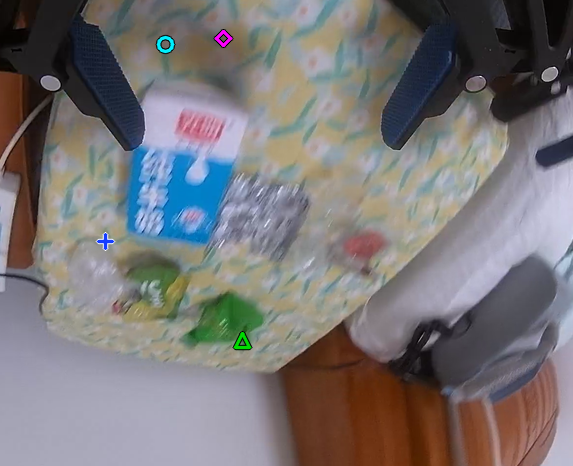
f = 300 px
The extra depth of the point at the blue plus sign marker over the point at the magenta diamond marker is nine centimetres.
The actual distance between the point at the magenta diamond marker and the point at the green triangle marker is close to thirty centimetres.
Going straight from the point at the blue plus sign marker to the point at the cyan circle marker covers eighteen centimetres.
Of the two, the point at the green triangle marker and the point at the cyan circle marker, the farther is the point at the green triangle marker.
